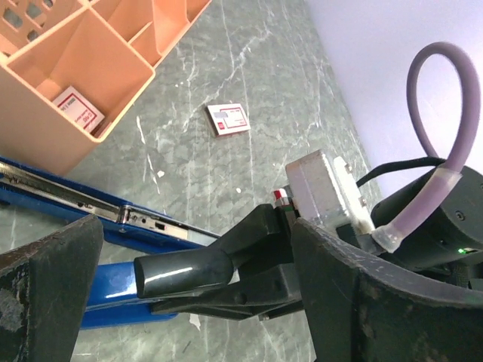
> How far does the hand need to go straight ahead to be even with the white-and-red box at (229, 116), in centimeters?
24.9 cm.
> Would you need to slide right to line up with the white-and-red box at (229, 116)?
Yes.
